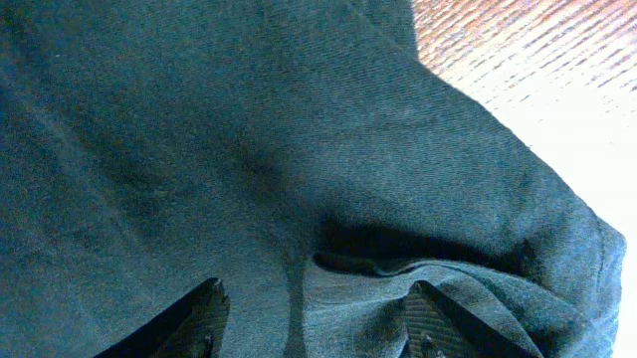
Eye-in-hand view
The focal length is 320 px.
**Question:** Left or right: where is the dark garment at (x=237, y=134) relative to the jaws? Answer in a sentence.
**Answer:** From the hand's current position, the dark garment at (x=237, y=134) is to the left.

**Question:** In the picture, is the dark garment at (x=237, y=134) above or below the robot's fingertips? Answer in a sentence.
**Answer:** The dark garment at (x=237, y=134) appears above the robot's fingertips in the picture.

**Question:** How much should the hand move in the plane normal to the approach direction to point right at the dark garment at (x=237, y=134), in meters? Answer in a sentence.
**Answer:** In gripper coordinates, pointing the fingers straight at the dark garment at (x=237, y=134) calls for a shift of 0.026 m left and 0.040 m up.

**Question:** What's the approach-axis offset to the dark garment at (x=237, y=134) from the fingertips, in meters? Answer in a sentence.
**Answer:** The approach-axis offset between the TCP and the dark garment at (x=237, y=134) is 0.030 m.

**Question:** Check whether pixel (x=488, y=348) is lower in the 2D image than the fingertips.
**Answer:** Yes.

